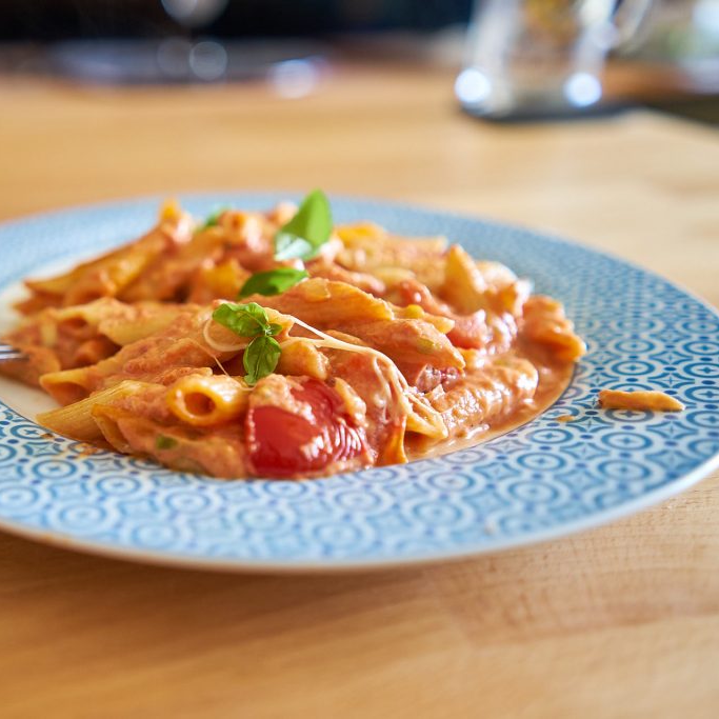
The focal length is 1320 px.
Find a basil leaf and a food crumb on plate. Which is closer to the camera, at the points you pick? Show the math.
Basil leaf: at (305, 228), depth ≈ 42.5 cm
Food crumb on plate: at (638, 401), depth ≈ 36.2 cm
Depths: 36.2 < 42.5
Answer: food crumb on plate
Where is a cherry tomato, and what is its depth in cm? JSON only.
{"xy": [301, 435], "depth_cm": 34.3}
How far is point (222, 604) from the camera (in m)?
0.31
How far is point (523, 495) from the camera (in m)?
0.32
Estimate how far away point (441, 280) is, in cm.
43.3
